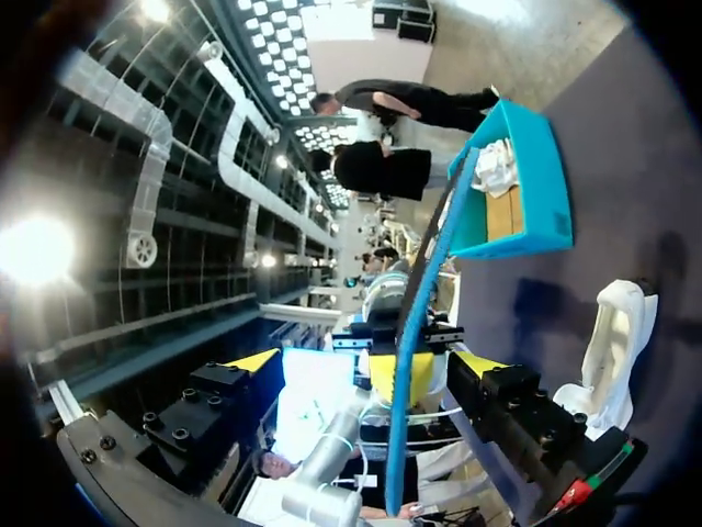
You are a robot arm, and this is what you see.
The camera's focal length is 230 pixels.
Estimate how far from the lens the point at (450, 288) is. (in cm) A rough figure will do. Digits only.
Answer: 286
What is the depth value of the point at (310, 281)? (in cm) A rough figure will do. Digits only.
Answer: 769
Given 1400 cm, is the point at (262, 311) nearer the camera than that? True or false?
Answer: True
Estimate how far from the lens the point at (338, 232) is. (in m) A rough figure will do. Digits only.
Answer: 7.58
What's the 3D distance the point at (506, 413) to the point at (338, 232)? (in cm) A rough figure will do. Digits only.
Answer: 770
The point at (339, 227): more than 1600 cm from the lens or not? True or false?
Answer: False
